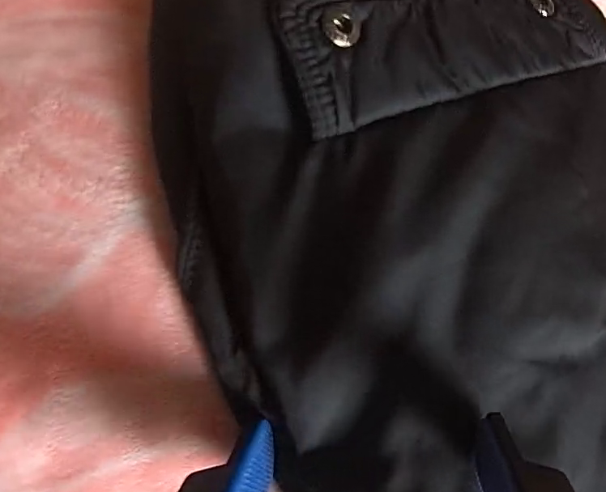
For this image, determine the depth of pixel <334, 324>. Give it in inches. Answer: Somewhere near 4.3in.
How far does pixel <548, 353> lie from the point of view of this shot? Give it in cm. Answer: Approximately 11.9cm.
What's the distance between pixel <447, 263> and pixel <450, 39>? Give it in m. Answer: They're about 0.063m apart.
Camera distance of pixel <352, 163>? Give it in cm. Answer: It's roughly 11.6cm from the lens.
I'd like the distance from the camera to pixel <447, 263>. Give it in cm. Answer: Its depth is about 11.5cm.
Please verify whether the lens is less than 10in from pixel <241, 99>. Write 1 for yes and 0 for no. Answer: 1
